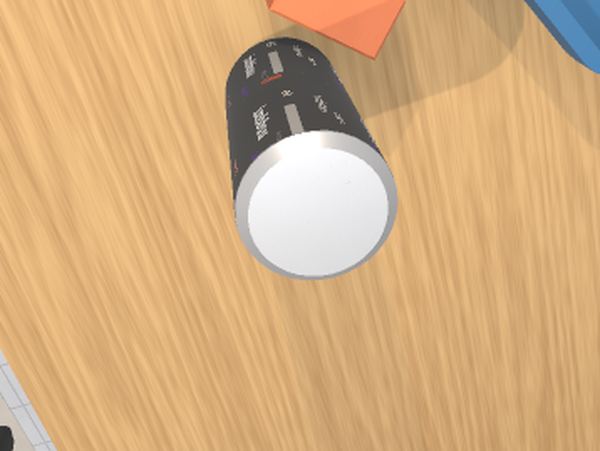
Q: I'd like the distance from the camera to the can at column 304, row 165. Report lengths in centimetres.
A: 23.9
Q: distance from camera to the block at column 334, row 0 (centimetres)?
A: 32.5
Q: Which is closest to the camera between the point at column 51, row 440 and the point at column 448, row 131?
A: point at column 448, row 131
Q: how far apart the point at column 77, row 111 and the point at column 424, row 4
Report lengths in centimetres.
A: 16.6
